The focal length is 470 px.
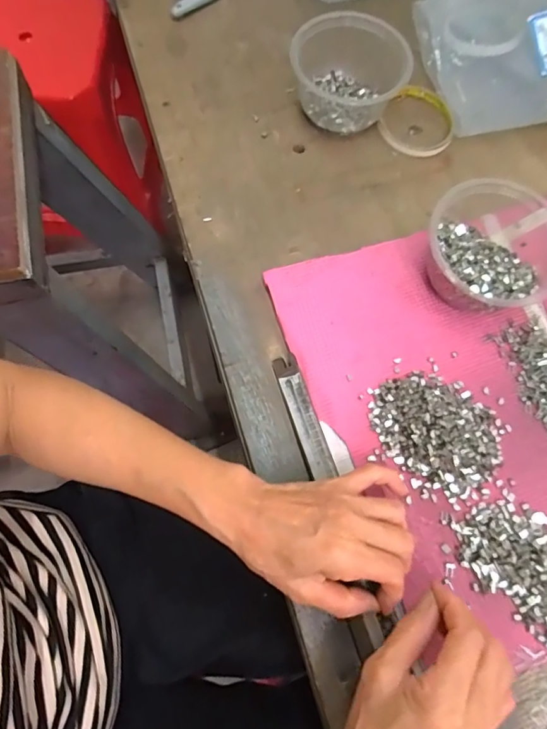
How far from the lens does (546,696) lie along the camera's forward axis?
0.332 metres

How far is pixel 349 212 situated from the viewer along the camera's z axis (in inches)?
18.42

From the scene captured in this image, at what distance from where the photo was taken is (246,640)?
0.470m

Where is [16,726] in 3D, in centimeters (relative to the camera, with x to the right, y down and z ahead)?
(-15.1, 21.3, 27.6)

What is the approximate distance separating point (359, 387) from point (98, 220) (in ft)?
2.176

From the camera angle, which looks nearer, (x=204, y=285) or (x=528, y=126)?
(x=204, y=285)

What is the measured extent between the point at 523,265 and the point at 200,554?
1.316 ft

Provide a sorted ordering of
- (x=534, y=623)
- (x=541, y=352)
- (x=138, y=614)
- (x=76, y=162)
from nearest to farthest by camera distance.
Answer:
(x=534, y=623)
(x=541, y=352)
(x=138, y=614)
(x=76, y=162)

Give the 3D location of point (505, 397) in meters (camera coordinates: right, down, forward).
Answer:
(0.198, 0.028, 0.400)

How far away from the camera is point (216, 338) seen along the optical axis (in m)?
0.415

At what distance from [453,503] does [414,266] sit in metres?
0.212

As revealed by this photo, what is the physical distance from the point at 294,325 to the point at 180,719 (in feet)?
1.353

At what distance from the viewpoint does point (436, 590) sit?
306mm

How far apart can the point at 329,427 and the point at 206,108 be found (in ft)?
1.165

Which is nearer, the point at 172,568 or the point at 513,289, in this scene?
the point at 513,289

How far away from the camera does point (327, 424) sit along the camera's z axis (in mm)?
387

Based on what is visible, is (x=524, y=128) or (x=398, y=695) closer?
(x=398, y=695)

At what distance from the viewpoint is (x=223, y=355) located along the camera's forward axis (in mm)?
412

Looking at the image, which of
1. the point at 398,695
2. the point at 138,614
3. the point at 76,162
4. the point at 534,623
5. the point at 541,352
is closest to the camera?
the point at 398,695

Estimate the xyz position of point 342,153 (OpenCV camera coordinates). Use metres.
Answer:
(0.071, -0.217, 0.482)

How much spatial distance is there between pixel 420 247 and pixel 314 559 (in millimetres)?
298

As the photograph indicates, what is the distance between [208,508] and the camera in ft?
1.050

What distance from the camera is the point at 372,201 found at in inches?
18.57
